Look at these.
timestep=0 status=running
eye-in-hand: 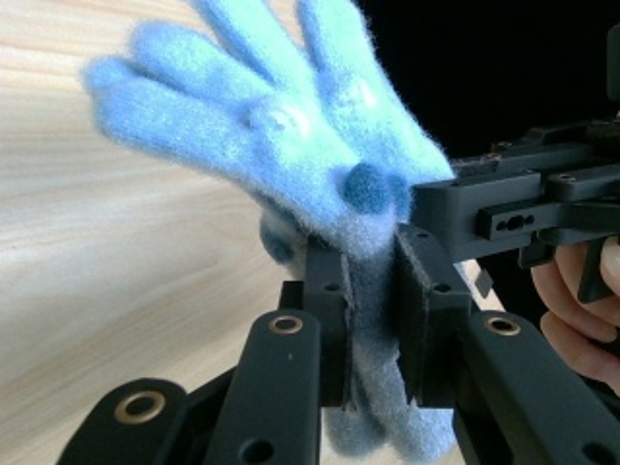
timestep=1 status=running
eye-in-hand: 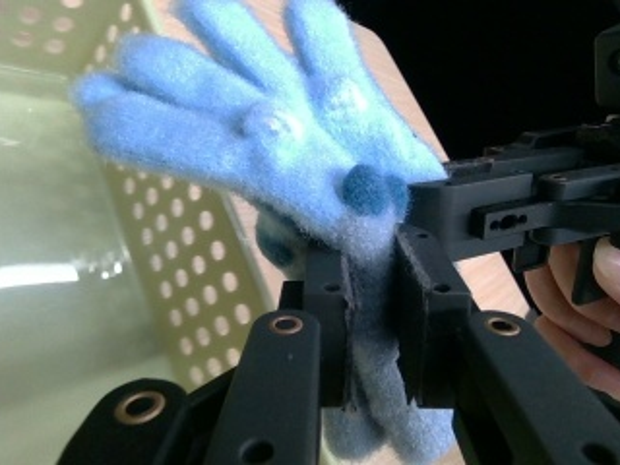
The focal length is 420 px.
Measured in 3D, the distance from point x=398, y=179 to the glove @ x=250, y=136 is 1.8 inches.
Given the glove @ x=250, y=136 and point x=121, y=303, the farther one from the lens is point x=121, y=303.
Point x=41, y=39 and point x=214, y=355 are 7.5 inches apart.
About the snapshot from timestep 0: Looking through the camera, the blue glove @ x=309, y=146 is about 3.6 inches away.
